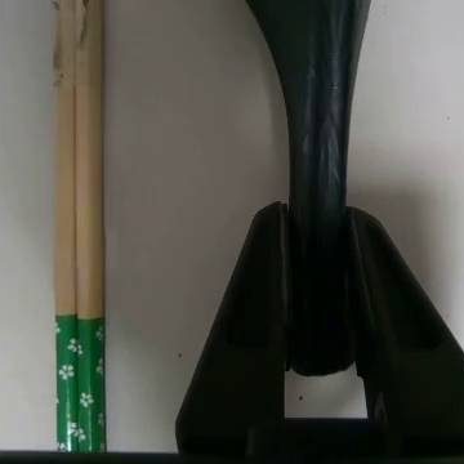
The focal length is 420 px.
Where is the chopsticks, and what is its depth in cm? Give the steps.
Position in the image: (77, 193)
Endpoints: (57, 225), (104, 225)
Size in the image = 104 - 57 = 47 px
Physical size: about 1.2 cm
Distance from the camera = focal length * physical size / size in the image = 420 * 1.2 / 47 = 10.7 cm
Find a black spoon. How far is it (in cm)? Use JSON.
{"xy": [313, 129], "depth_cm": 10.5}
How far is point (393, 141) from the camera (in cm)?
12.3
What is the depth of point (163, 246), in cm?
12.0
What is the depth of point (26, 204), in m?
0.120
